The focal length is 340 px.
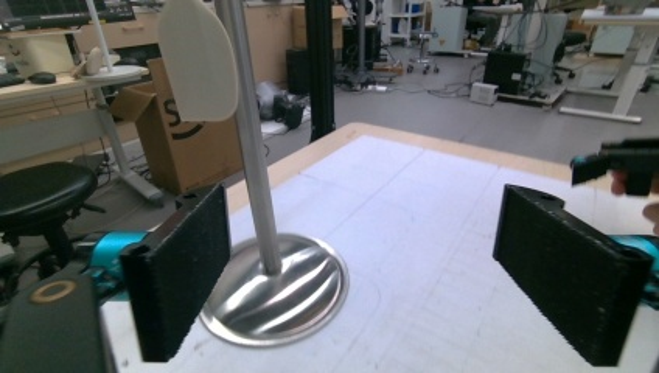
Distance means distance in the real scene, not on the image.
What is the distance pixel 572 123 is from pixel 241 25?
2.98 m

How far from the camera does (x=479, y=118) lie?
2649 millimetres

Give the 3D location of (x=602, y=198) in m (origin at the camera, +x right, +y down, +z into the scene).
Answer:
(0.367, 0.015, 0.450)

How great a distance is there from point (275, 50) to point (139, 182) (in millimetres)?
2012

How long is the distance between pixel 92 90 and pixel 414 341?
1.93 metres

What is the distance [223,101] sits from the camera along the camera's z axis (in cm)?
20.5

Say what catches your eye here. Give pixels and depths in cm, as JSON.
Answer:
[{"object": "pale flat utensil", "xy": [198, 58], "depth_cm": 19.3}, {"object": "thin pole", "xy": [251, 156], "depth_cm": 26.7}]

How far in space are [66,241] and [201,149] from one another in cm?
78.6

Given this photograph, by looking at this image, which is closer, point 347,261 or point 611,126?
point 347,261

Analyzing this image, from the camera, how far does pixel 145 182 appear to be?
1.78 metres

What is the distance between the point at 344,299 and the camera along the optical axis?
315 mm

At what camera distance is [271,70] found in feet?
10.76

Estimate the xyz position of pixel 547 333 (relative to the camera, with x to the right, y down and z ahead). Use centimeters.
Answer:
(18.1, 12.2, 27.7)

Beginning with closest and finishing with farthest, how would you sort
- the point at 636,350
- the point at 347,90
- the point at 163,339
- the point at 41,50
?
the point at 163,339 → the point at 636,350 → the point at 41,50 → the point at 347,90

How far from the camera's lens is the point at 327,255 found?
1.188 feet

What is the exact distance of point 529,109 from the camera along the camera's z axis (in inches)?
110.54

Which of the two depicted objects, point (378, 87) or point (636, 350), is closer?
point (636, 350)

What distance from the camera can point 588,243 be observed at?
6.5 centimetres
